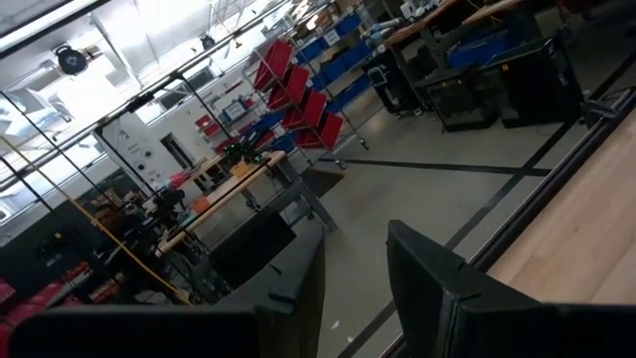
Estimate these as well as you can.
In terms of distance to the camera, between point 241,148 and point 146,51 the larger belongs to point 146,51.
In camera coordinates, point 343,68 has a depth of 4.20m.
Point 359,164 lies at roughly 3.95m from the camera.
